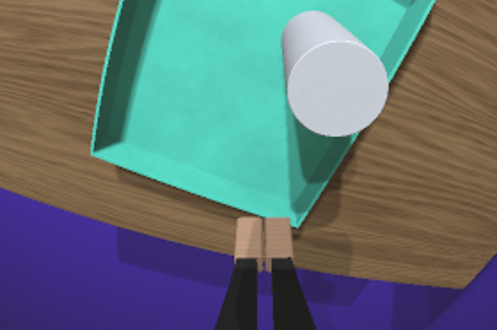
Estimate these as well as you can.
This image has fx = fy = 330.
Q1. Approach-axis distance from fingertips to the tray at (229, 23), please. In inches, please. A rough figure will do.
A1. 4

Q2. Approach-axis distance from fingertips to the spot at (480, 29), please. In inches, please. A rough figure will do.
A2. 4

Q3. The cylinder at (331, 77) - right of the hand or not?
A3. yes

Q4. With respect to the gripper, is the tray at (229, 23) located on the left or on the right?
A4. left

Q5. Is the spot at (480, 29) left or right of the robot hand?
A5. right

